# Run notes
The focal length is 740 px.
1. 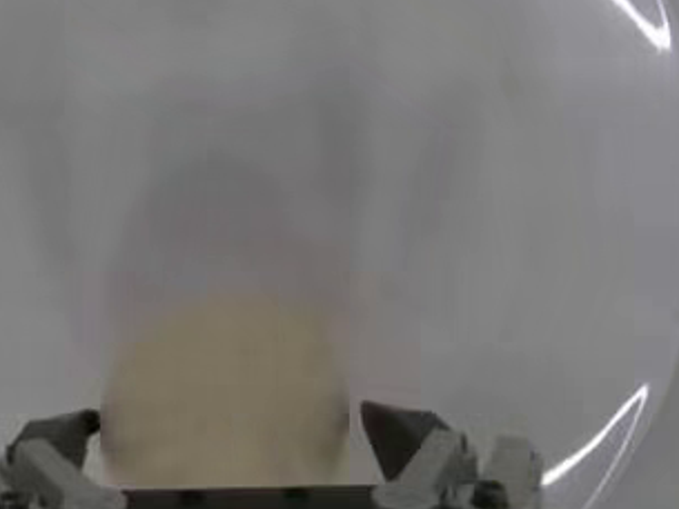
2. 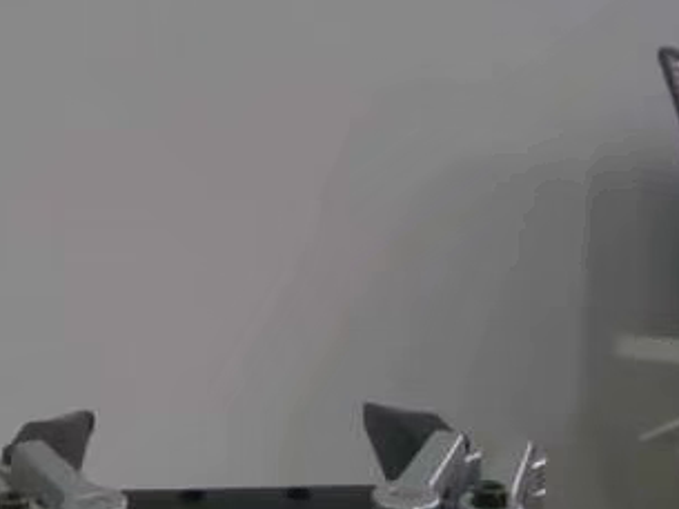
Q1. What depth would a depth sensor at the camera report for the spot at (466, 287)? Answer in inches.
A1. Maybe 26.5 in.

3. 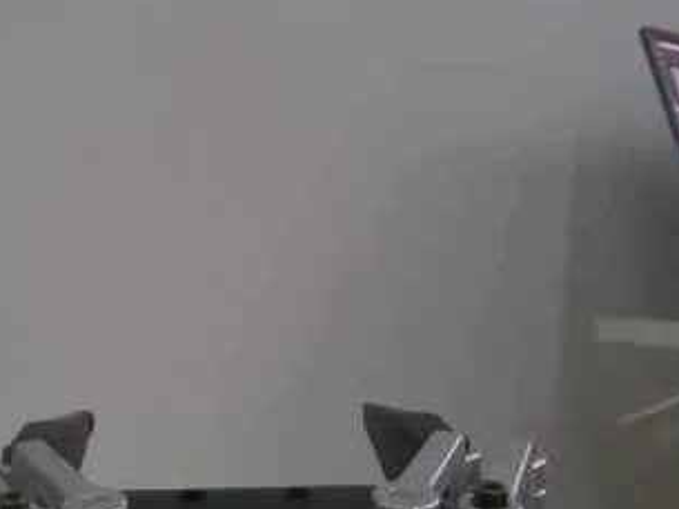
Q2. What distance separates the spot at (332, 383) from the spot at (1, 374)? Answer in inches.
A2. approx 10.3 in

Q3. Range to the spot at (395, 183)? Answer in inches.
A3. Estimated at 25.3 in.

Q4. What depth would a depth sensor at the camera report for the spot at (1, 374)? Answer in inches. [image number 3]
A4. About 19.6 in.

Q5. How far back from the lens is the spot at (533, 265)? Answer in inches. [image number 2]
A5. About 27.6 in from the camera.

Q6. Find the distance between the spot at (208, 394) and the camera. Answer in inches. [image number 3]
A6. Its depth is about 22.2 in.

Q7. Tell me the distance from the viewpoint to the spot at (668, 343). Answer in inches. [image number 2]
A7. 22.7 in or so.

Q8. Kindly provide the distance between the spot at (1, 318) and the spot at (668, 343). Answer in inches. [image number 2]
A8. I'd say 19.3 in.

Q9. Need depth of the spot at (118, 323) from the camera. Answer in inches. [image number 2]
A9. I'd say 21.7 in.

